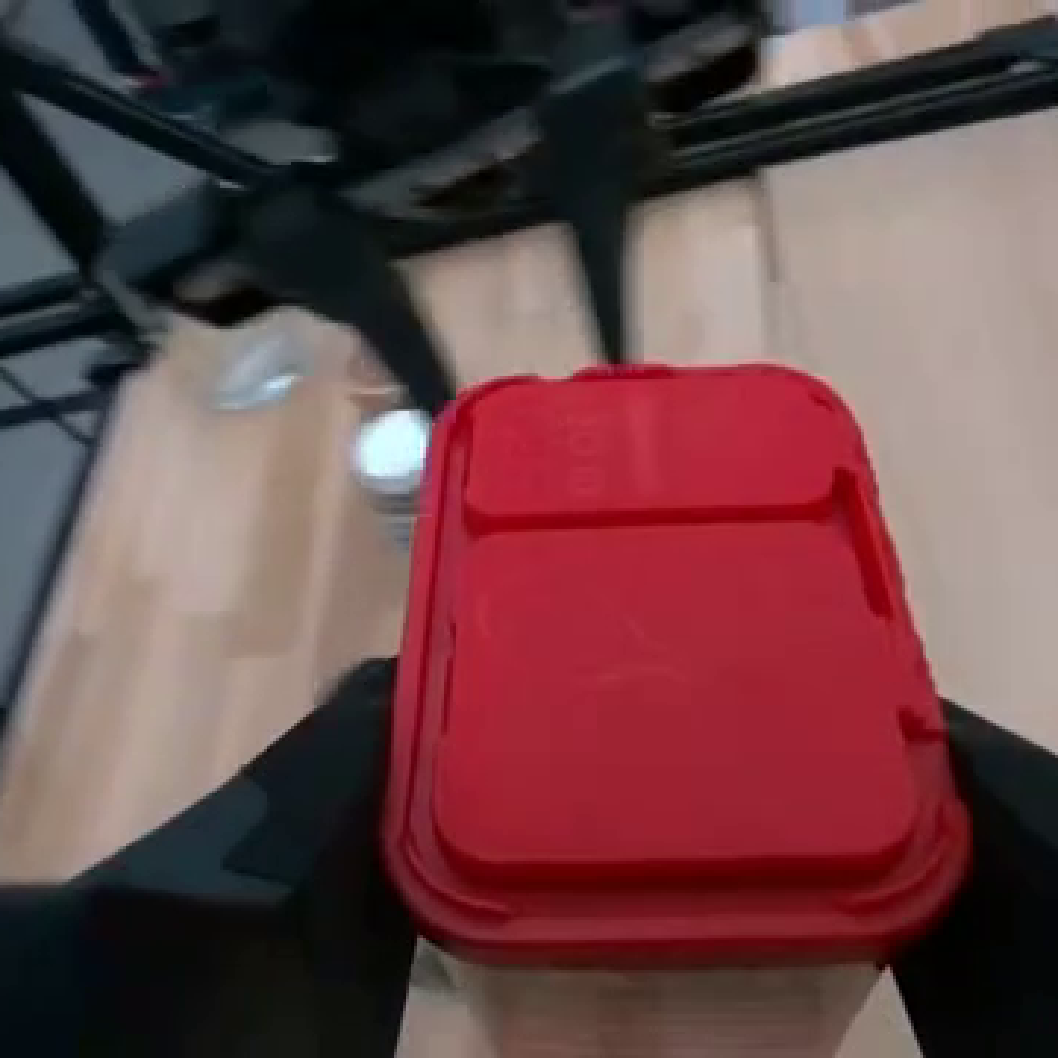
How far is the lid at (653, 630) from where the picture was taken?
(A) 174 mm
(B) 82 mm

(B) 82 mm

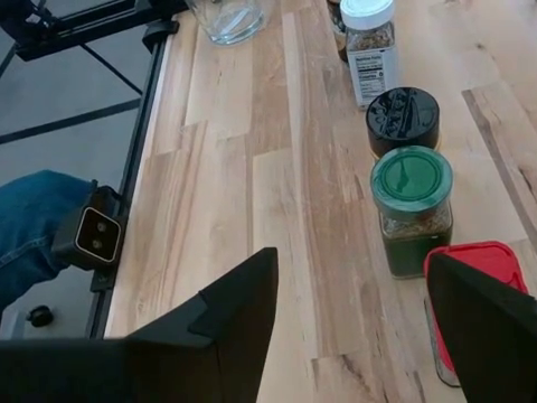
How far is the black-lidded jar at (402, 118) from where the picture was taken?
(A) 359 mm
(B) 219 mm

(B) 219 mm

